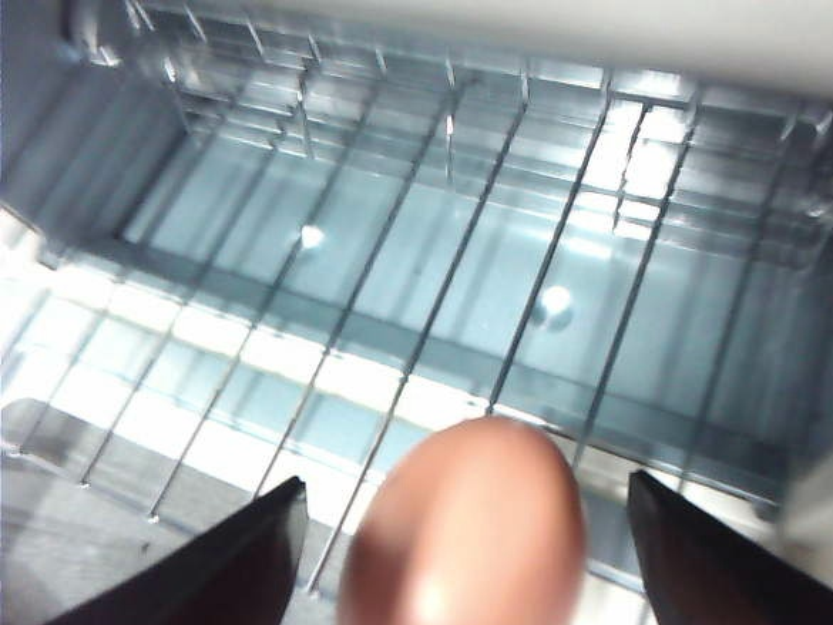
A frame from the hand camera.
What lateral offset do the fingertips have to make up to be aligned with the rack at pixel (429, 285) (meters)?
Left 0.015 m.

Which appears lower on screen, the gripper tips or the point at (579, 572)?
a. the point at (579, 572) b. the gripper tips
a.

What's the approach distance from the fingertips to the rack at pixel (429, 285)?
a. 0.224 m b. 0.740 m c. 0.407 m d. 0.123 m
d.

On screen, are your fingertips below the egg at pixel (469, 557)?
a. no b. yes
a.

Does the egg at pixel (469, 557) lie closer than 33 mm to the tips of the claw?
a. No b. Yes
b.

